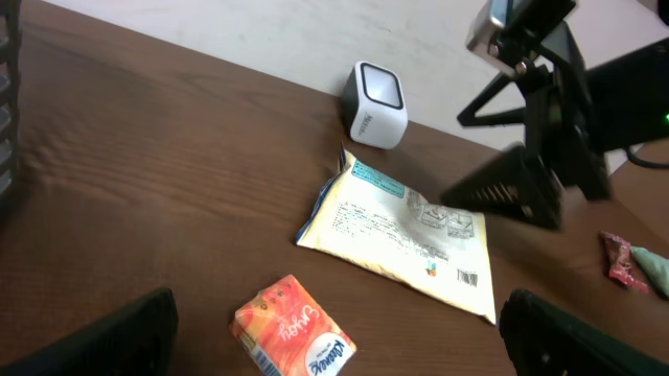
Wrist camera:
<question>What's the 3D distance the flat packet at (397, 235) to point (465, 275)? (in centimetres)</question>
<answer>~8.5 centimetres</answer>
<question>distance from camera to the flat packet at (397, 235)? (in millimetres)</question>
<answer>It's 355 millimetres away.</answer>
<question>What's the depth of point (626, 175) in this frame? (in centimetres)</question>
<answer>Looks like 86.3 centimetres.</answer>
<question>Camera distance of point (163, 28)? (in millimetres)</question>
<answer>Looks like 490 millimetres.</answer>
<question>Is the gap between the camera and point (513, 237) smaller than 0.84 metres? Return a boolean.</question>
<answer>True</answer>
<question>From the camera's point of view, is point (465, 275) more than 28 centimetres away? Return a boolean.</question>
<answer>True</answer>
